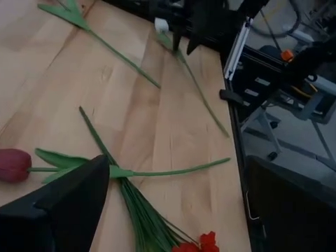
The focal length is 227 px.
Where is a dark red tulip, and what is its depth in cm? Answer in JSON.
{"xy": [4, 166], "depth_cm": 21.7}
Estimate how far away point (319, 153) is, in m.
2.294
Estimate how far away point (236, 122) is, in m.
0.458
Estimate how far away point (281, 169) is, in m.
0.088
